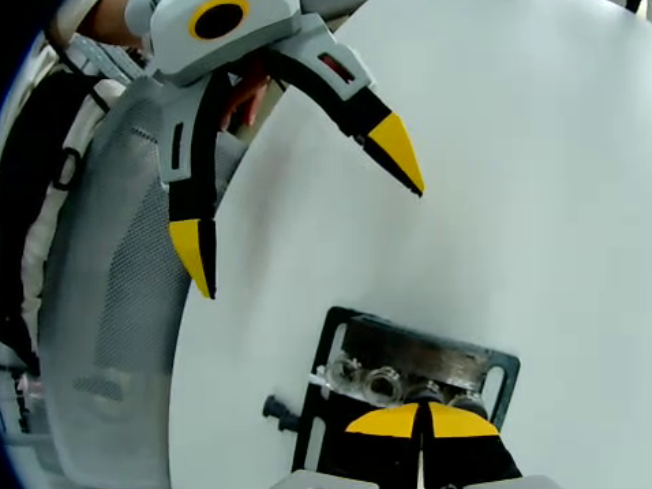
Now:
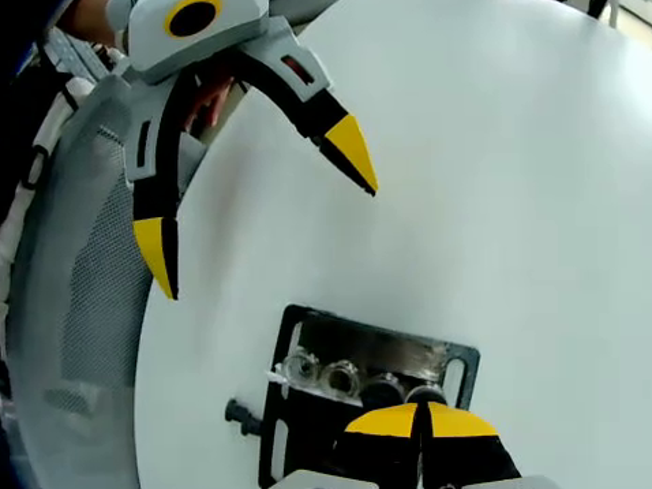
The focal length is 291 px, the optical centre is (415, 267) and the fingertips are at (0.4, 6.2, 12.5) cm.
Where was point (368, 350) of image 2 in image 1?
[412, 357]
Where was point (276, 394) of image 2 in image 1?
[315, 394]
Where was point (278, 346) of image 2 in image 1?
[320, 348]
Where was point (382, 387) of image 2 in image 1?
[423, 394]
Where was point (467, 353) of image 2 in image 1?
[507, 360]
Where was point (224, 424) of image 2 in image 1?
[261, 419]
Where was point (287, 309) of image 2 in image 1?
[330, 311]
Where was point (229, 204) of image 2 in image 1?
[270, 203]
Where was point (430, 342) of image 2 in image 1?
[473, 351]
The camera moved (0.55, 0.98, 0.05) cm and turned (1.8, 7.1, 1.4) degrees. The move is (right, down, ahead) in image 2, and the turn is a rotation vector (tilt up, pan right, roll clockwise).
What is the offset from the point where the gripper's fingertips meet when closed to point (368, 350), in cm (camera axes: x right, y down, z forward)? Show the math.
Match in image 1: (412, 357)
Lens distortion: small
With the camera's turn undone = (412, 357) rotated by (-1.8, -7.1, -1.4) degrees = (378, 368)
Shift in y = 368 - 350 = 18 px
Pixels from centre = 368 - 267 = 101 px
Depth = (focal length × move down - pixels from centre × move ahead) / shift = (291 × 0.98 - 101 × 0.05) / 18 = (285.18 - 5.05) / 18 = 280.13 / 18 = 15.6 cm
Right of the camera ≈ -2.6 cm
Down from the camera ≈ 4.6 cm
From the fingertips = (right, down, depth) - fingertips = (-2.6, 4.6, 15.6) - (0.4, 6.2, 12.5) = (-3.0, -1.6, 3.1) cm
Between the fingers? no
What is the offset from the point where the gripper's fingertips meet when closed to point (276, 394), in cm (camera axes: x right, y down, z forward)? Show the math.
Match in image 1: (315, 394)
Lens distortion: too large to triangulate
Depth ≈ 17.5 cm
Right of the camera ≈ -9.9 cm
Down from the camera ≈ 9.0 cm
From the fingertips = (right, down, depth) - fingertips = (-9.9, 9.0, 17.5) - (0.4, 6.2, 12.5) = (-10.3, 2.8, 5.0) cm
Between the fingers? no
